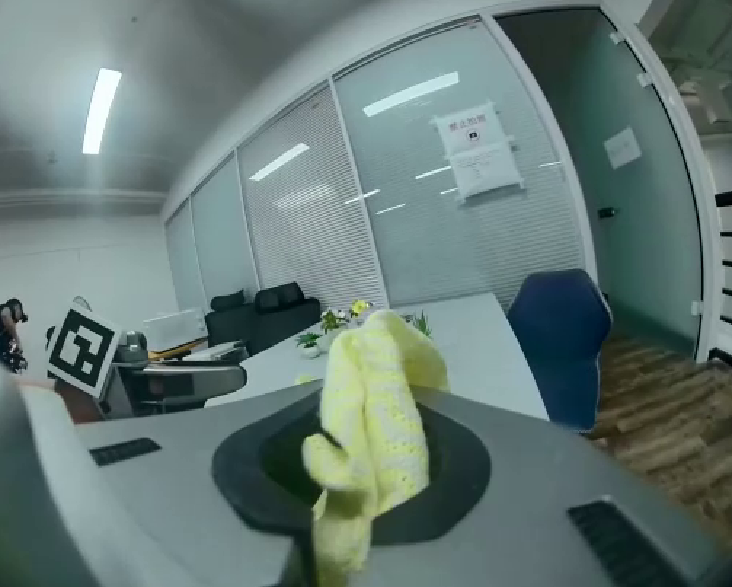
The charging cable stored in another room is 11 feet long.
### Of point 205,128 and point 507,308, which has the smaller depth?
Point 507,308.

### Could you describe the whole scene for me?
This is a wide-angle view of an office with frosted glass partitions, a glass door and a wood-look floor. A yellow and white knitted-looking item is at the front, with a white table, small plants and several chairs behind it. On the left there is a black-and-white square marker, and a person is partly visible at the edge.

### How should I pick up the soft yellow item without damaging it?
Pinch a fold and lift gently.

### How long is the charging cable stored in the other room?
11 feet

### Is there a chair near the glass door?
Yes, there is.

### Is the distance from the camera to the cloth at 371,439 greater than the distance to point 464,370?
No.

